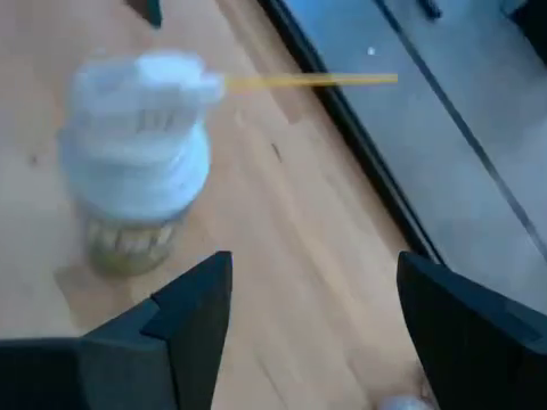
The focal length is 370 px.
1. The can at pixel <140, 160>, left or right of the fingertips, and how much, in m?
left 0.081
2. Forward distance along the gripper's pointing direction, fingertips to the can at pixel <140, 160>, in m? Number only.
0.075
3. State the distance between the gripper fingertips and the thin yellow straw at pixel <311, 79>. In m, please. Number only.
0.365
4. In the eye-in-hand camera, how far vertically is the can at pixel <140, 160> from the gripper's approach line, in m?
up 0.014
